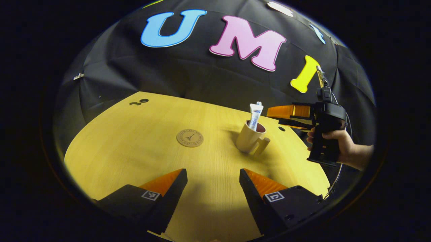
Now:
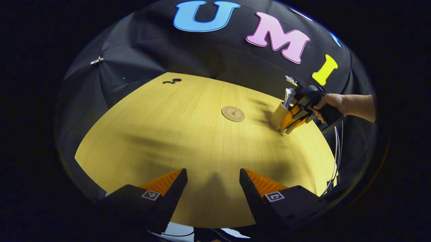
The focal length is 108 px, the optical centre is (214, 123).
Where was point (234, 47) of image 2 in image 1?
[199, 62]
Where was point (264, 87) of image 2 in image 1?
[236, 102]
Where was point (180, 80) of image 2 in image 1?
[147, 100]
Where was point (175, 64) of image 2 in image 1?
[145, 83]
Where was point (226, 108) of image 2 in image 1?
[183, 132]
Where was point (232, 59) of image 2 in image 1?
[198, 75]
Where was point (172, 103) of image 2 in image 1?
[130, 126]
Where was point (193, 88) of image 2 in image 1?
[156, 109]
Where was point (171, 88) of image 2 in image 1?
[135, 110]
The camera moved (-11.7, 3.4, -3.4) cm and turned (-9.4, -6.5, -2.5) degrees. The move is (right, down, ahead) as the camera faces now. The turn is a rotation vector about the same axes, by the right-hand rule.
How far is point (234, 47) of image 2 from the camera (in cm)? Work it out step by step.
Match in image 1: (199, 62)
Lens distortion: too large to triangulate
Depth ≈ 43.1 cm
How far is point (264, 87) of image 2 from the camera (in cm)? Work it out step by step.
Match in image 1: (236, 102)
Lens distortion: too large to triangulate
Depth ≈ 61.6 cm
